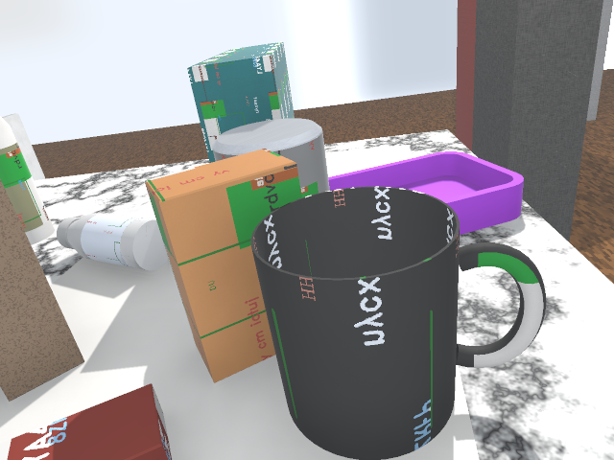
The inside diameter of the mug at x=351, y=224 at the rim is 3 inches.
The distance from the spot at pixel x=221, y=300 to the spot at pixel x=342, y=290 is 4 inches.
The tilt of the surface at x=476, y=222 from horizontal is 90 degrees.
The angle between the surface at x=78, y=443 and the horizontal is 0 degrees.
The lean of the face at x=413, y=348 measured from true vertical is 1 degree.
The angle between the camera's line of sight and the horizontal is 26 degrees.
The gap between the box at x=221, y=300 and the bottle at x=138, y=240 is 4 inches.
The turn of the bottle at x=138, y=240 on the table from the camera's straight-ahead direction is 59 degrees.
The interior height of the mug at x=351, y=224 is 4 inches.
